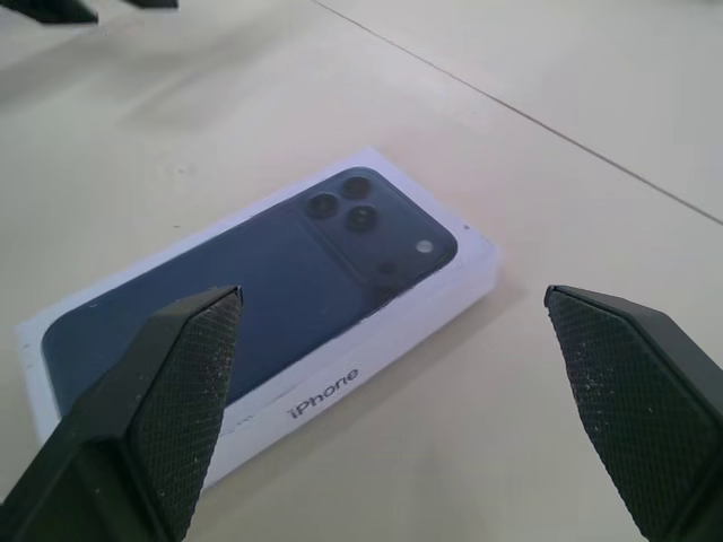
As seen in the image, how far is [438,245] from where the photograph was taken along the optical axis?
0.172 metres

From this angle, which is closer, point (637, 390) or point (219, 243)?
point (637, 390)

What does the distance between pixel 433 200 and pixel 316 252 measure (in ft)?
0.179

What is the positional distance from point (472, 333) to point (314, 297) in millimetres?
69

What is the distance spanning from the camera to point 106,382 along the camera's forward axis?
0.063 m

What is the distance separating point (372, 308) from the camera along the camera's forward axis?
15.6 cm

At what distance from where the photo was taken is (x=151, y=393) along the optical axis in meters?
0.061

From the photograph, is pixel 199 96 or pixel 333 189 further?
pixel 199 96

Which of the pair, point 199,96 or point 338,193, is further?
point 199,96

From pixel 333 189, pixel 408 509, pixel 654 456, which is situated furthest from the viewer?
pixel 333 189

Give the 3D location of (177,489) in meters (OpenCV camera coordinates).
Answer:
(-0.027, 0.033, 0.067)

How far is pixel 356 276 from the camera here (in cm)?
16.6

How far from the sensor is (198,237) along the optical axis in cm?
18.9

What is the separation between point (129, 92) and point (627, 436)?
0.371 meters

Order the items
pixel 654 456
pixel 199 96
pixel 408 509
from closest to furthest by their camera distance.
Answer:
pixel 654 456
pixel 408 509
pixel 199 96

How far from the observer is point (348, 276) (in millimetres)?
166

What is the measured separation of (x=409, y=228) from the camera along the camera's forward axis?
0.180 meters

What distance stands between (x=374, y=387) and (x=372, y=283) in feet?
0.138

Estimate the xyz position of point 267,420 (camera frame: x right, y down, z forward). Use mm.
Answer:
(-29, 49, 144)

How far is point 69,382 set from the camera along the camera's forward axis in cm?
14.9

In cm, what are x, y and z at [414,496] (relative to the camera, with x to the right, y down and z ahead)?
(1.9, 7.4, 14.6)

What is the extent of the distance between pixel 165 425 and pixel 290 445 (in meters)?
0.104

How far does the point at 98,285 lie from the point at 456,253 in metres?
0.142
